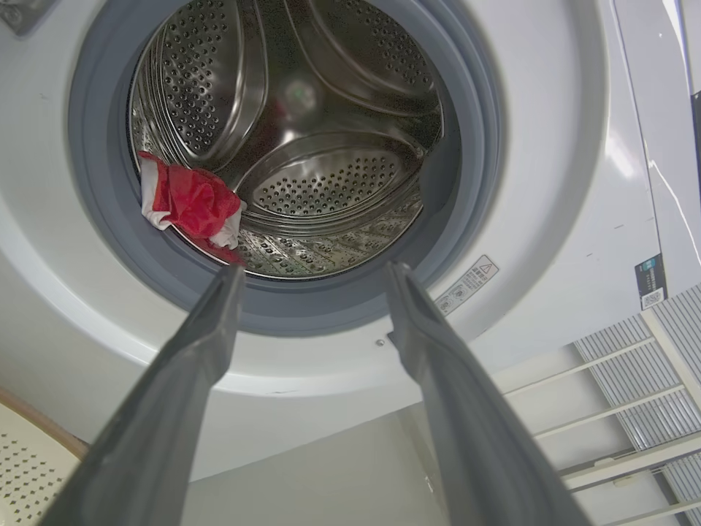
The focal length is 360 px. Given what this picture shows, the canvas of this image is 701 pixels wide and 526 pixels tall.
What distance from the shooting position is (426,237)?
357mm

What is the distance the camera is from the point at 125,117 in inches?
11.45

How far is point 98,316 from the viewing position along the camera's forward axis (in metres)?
0.349

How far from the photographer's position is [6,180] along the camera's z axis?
266mm

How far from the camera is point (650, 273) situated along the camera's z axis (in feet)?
1.152

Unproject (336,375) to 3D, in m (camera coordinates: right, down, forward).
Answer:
(-0.017, 0.132, 0.423)

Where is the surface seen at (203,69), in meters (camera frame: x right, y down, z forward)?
(-0.249, -0.328, 0.576)

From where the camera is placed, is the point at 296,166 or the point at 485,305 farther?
the point at 296,166

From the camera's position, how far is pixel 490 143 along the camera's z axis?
11.07 inches

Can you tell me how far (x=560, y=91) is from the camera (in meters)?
0.264

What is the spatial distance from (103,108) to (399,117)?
0.509 meters

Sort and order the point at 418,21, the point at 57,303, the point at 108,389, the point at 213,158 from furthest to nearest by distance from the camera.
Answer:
the point at 213,158 → the point at 108,389 → the point at 57,303 → the point at 418,21

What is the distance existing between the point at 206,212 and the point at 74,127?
18.7 centimetres

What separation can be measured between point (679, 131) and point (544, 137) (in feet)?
0.330

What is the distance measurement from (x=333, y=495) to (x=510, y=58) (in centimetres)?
101.9

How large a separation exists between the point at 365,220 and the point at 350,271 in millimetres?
333

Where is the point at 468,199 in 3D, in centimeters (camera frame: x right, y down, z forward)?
(9.8, -5.3, 30.8)

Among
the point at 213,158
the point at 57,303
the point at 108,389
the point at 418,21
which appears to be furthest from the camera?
the point at 213,158

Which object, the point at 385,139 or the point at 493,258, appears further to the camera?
the point at 385,139

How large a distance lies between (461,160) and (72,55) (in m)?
0.296

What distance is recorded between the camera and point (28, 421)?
12.87 inches

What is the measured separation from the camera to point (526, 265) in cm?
34.6

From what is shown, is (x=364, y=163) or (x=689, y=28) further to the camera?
(x=364, y=163)
